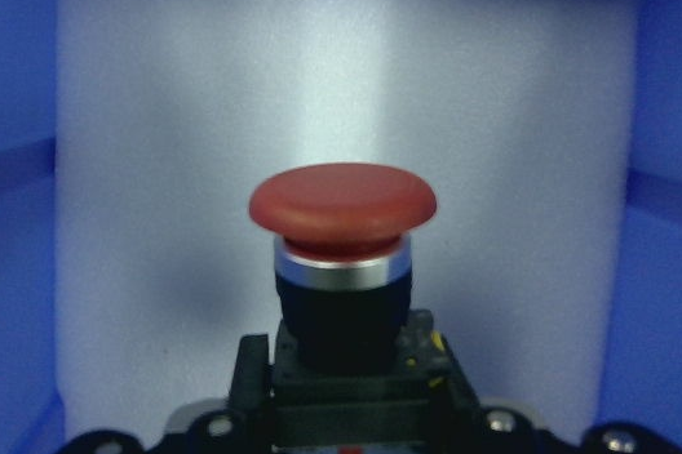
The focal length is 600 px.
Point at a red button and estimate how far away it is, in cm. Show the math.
Location: (340, 208)
Opposite edges: (249, 204), (433, 214)
Size in the image = √((433 - 249)² + (214 - 204)²) = 184 px
Physical size ≈ 4.2 cm
Distance = focal length × physical size / size in the image = 600 × 4.2 / 184 = 13.7 cm
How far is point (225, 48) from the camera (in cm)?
18.3
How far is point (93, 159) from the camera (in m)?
0.19
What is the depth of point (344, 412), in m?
0.13
